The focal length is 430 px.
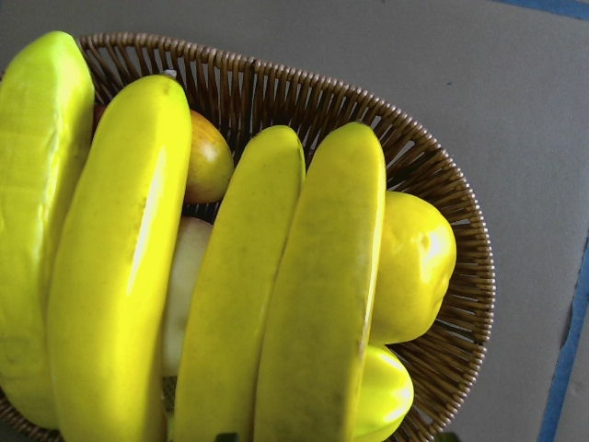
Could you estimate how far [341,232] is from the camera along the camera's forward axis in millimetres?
155

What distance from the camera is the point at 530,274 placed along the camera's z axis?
26.5 cm

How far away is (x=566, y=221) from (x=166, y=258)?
23.9 cm

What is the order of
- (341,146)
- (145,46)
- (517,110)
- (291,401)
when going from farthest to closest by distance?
(517,110) > (145,46) > (341,146) > (291,401)

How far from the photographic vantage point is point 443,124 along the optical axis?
0.263 m

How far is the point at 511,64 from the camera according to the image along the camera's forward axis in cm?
26.1

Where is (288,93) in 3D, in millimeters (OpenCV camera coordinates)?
(-4, -68, 228)

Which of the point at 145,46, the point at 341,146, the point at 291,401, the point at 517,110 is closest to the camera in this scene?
the point at 291,401

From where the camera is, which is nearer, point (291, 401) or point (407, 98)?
point (291, 401)

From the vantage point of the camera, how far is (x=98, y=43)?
222 mm

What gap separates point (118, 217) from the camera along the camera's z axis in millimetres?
161

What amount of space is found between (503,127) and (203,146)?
0.182m

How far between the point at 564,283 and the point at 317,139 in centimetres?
17.8

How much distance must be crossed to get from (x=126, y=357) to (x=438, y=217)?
0.149 metres

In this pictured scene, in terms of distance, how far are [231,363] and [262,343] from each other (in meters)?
0.014

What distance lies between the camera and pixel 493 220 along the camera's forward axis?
0.265 m

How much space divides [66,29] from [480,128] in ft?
0.876

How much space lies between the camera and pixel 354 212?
0.519 feet

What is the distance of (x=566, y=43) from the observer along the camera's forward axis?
0.852 ft

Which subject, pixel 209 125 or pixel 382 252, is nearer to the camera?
pixel 382 252

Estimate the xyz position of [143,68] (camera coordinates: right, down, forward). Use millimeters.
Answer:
(-84, -83, 234)

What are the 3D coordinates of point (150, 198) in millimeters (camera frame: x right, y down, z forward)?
(-56, -8, 165)

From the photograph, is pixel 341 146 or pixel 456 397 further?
pixel 456 397
